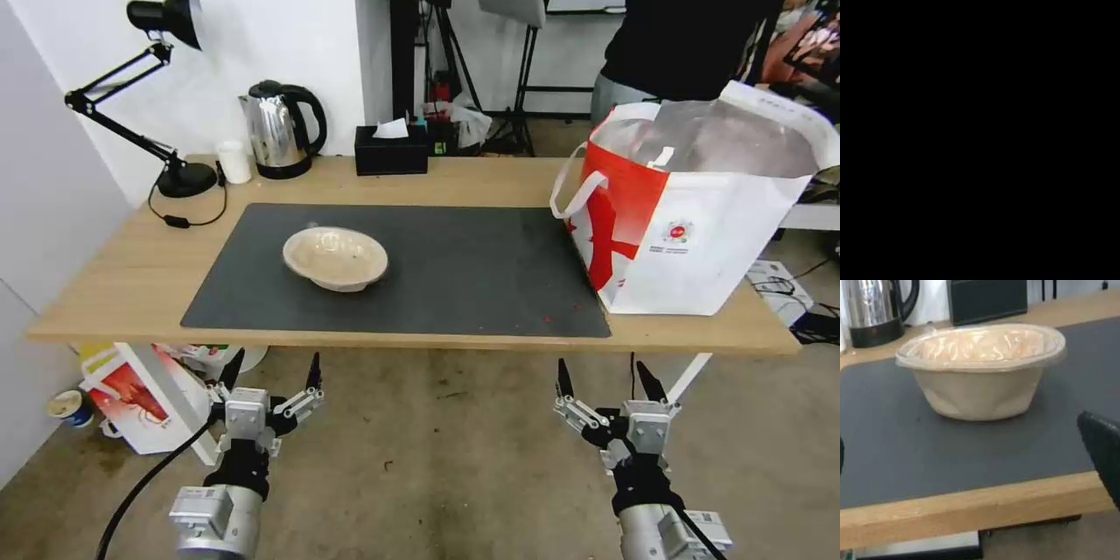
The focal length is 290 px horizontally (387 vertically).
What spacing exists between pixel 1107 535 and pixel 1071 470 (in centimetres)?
124.9

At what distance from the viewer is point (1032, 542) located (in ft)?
4.383

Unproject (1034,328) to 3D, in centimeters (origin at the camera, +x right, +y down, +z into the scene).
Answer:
(6.9, -9.0, 38.3)

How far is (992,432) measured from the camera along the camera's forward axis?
317 millimetres

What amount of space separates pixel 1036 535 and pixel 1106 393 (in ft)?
3.535

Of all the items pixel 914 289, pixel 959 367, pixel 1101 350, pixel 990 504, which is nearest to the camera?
pixel 990 504

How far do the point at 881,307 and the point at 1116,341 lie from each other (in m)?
0.521

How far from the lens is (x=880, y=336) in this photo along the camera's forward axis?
69.8 cm

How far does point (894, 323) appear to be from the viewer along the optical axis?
2.366ft

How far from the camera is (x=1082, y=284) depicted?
274.2 centimetres

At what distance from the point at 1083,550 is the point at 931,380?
1.188 metres

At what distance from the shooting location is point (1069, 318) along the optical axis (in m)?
0.690

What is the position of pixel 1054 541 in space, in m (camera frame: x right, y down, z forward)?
(0.323, 0.402, 1.339)

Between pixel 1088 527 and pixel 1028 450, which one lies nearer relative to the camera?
pixel 1028 450

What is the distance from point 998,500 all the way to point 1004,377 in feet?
0.321

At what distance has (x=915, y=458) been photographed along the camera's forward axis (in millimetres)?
286

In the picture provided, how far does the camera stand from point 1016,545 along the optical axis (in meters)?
1.327

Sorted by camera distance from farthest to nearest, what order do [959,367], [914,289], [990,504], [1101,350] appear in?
[914,289] → [1101,350] → [959,367] → [990,504]

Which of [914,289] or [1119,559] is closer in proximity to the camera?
[914,289]

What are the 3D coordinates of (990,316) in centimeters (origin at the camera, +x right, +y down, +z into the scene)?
(2.7, -20.9, 76.6)

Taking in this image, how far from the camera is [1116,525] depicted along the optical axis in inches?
54.81

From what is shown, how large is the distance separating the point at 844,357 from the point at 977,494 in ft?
1.821

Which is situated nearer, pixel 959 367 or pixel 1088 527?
pixel 959 367
